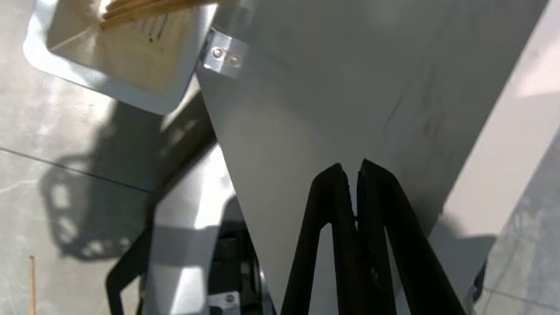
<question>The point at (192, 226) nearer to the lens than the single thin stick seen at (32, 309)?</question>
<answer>Yes.</answer>
